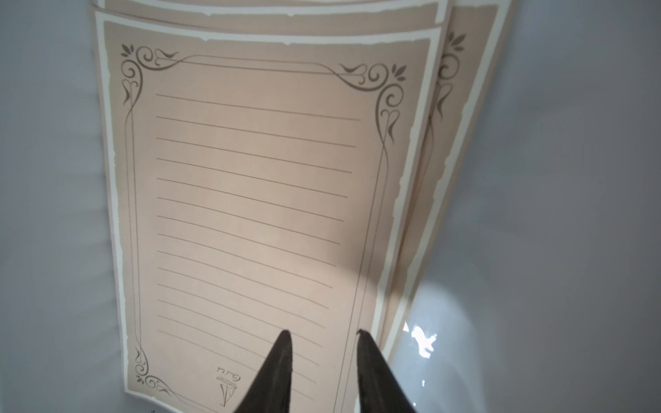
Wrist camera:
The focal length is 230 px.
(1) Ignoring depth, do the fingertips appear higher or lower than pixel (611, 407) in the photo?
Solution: In the photo, the fingertips appear higher than pixel (611, 407).
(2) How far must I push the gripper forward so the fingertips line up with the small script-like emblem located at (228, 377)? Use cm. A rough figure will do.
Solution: Approx. 3 centimeters.
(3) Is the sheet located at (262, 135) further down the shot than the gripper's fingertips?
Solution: No.
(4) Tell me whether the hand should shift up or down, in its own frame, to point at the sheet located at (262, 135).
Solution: It's up.
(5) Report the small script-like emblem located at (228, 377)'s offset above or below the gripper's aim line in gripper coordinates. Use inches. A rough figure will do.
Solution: The gripper should go 3 inches down.
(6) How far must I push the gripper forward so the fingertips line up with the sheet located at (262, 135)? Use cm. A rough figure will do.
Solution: Approx. 7 centimeters.
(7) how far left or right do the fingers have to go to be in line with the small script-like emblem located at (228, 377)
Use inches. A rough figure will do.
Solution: Maybe 3 inches left.
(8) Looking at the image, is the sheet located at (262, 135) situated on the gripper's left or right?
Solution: Left!
